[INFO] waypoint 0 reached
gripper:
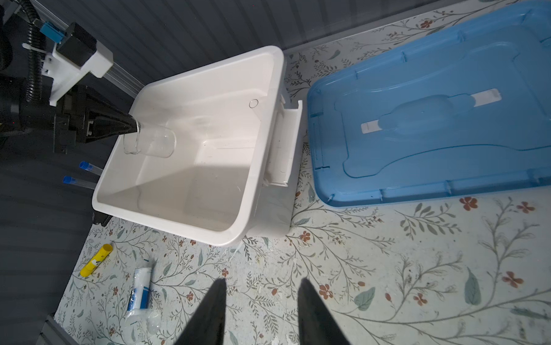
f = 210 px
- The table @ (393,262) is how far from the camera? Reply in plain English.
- The depth is 277 mm.
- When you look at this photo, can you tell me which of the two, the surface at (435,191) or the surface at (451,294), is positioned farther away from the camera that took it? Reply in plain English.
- The surface at (435,191).
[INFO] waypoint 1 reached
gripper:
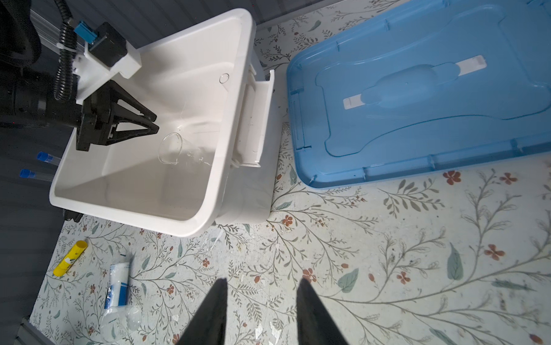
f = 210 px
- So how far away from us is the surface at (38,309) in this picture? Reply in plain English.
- Looks like 504 mm.
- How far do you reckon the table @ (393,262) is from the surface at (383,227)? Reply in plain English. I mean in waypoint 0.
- They're about 43 mm apart.
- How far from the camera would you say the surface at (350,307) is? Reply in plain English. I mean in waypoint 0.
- I'd estimate 279 mm.
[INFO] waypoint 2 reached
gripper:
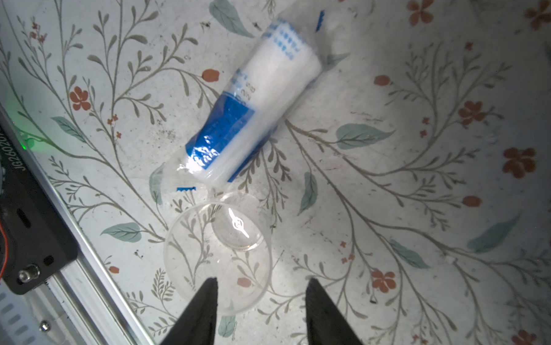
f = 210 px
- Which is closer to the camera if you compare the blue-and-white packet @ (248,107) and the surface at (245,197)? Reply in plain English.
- That would be the blue-and-white packet @ (248,107).
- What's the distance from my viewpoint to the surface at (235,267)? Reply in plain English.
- I'd estimate 145 mm.
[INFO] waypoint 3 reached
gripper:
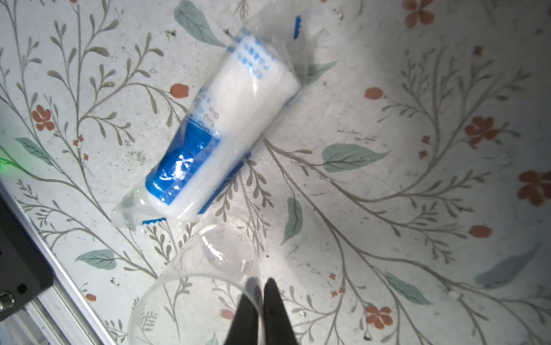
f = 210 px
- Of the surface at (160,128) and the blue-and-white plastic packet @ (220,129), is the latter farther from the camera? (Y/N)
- N
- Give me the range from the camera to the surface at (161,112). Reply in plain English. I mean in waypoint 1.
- It's roughly 432 mm from the lens.
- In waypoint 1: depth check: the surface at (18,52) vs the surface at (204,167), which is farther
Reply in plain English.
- The surface at (204,167) is more distant.
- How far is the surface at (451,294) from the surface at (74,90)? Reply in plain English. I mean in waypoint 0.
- Approximately 524 mm.
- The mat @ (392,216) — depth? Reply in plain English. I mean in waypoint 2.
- I'd estimate 131 mm.
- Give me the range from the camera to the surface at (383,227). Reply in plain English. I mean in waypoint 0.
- The camera is 295 mm from the surface at (383,227).
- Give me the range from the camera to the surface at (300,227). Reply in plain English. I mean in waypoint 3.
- Roughly 118 mm.
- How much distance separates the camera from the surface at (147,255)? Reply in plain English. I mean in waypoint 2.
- Depth: 149 mm.
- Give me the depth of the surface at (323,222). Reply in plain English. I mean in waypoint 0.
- Close to 331 mm.
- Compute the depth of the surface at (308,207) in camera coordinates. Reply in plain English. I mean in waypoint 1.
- Approximately 310 mm.
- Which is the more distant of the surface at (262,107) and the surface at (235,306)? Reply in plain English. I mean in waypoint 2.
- The surface at (235,306) lies farther out.
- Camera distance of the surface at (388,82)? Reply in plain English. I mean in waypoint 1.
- The camera is 312 mm from the surface at (388,82).
